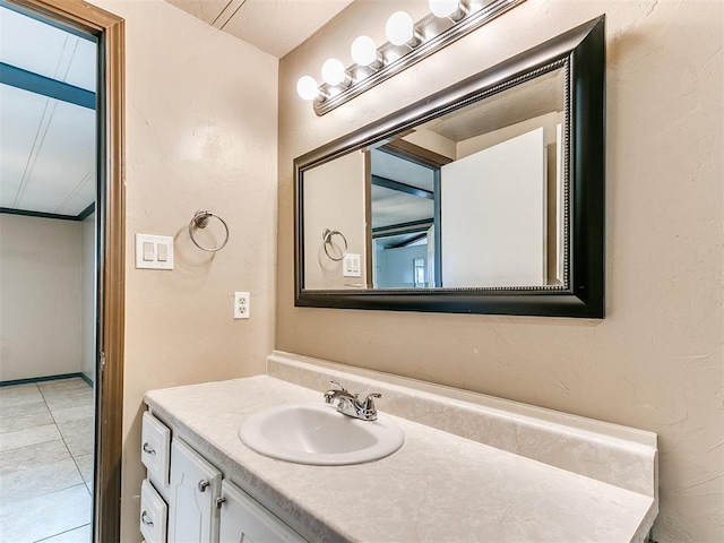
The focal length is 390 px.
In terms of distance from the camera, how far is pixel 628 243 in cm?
78

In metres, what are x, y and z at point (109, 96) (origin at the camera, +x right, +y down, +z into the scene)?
(-0.85, -0.59, 1.30)

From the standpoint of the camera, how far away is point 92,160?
3139 mm

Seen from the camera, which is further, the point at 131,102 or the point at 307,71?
the point at 307,71

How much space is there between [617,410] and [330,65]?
133cm

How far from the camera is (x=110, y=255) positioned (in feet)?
4.19

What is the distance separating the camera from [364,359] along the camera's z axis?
1.32 m

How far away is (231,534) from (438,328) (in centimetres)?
70

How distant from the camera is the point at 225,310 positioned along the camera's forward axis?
1565mm

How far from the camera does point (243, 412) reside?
116 centimetres

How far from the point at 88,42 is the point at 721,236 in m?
2.15

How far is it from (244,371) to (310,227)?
0.65m

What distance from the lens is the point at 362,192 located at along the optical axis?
1.37 meters

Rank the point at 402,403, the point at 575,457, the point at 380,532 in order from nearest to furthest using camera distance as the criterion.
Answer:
the point at 380,532 < the point at 575,457 < the point at 402,403

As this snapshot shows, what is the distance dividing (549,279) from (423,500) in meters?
0.54

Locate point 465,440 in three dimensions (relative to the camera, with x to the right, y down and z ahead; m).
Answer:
(0.26, 0.42, 0.96)

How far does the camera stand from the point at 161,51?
4.66ft

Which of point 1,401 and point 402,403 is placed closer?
point 402,403

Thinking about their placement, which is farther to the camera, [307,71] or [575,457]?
[307,71]

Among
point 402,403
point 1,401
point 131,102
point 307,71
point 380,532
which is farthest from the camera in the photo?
point 1,401

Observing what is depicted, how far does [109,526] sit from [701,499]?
1625 millimetres

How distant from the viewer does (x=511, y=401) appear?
937 millimetres

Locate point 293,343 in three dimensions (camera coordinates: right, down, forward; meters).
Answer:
(-0.29, 0.30, 1.62)
